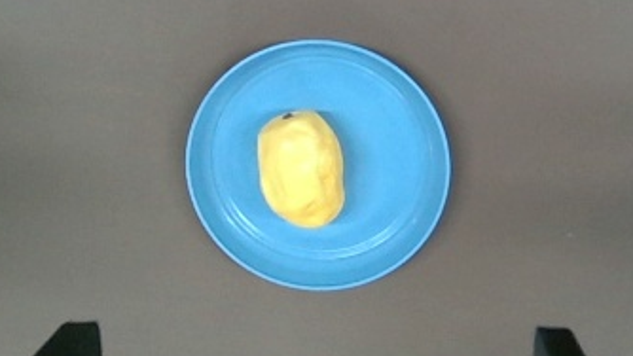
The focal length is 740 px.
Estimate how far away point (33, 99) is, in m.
0.568
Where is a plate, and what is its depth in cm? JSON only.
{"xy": [381, 116], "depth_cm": 55.8}
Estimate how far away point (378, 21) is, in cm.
54.9
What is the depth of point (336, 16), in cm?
54.8
